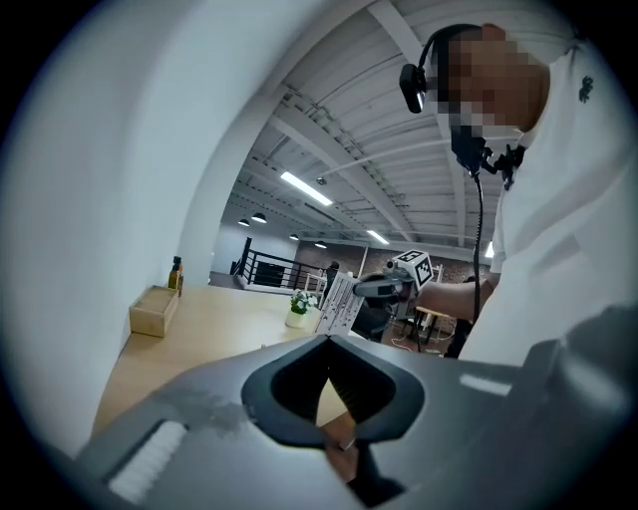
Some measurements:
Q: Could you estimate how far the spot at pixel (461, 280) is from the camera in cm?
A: About 345 centimetres
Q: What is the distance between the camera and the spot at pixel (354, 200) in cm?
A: About 382 centimetres
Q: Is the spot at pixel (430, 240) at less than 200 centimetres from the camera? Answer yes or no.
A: No
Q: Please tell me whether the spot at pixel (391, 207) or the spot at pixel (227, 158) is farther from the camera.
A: The spot at pixel (391, 207)
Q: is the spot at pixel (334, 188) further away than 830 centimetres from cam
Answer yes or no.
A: No
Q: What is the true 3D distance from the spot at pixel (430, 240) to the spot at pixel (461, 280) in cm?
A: About 155 centimetres
